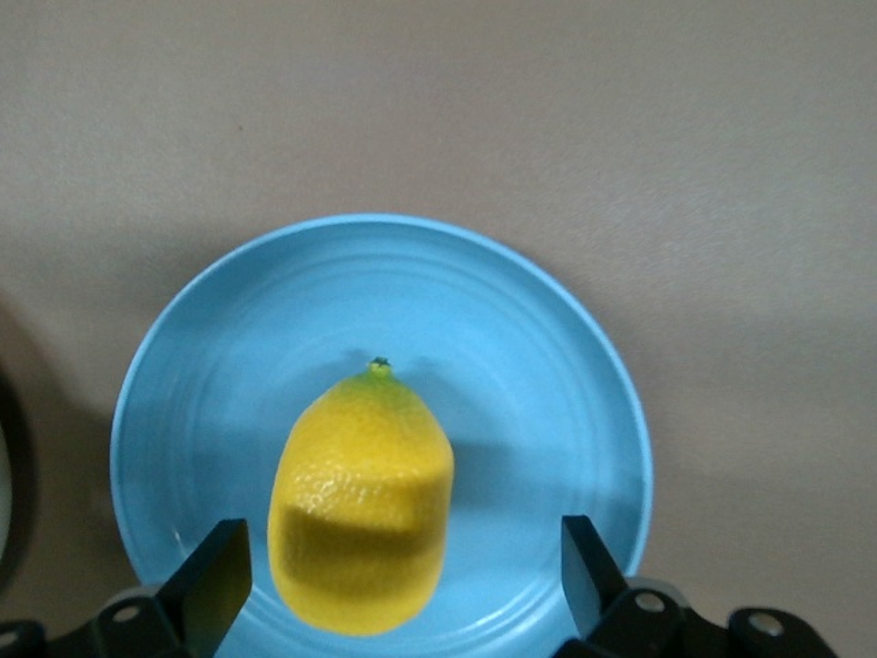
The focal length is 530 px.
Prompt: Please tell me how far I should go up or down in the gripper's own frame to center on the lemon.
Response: Up by 0.012 m.

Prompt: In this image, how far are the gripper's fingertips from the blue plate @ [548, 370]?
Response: 0.074 m.

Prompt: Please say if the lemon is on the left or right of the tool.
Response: Left.

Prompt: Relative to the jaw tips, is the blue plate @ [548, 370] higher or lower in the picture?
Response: Higher.

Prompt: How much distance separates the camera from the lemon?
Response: 0.154 m.

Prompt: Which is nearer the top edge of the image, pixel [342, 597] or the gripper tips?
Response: The gripper tips.

